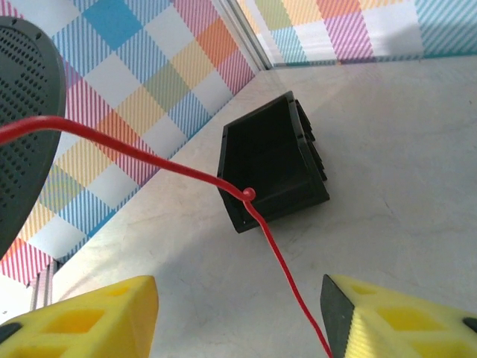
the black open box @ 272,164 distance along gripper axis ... 359 mm.
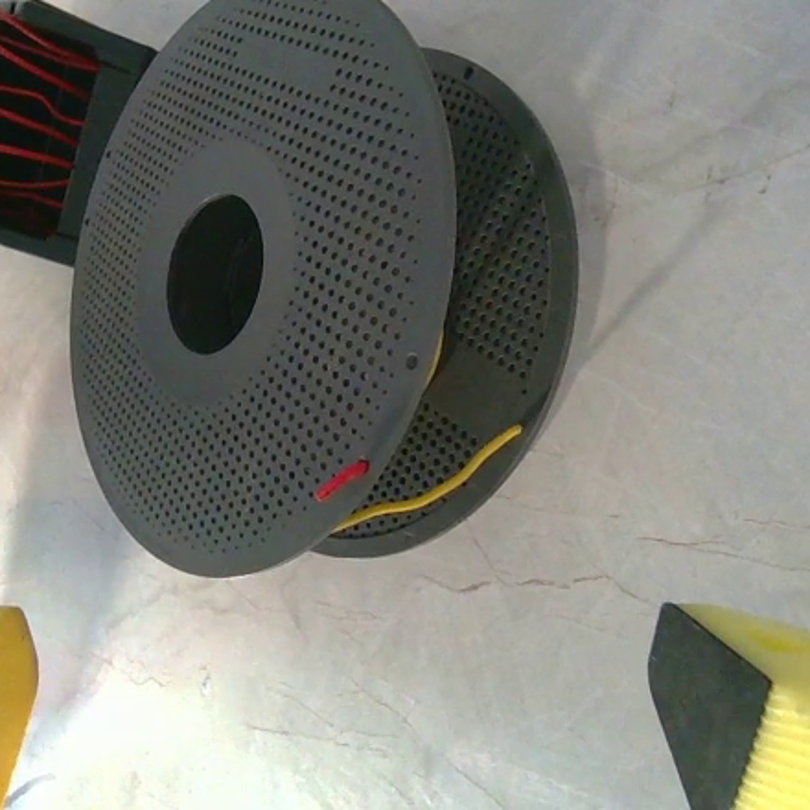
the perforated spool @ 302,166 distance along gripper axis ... 153 mm.
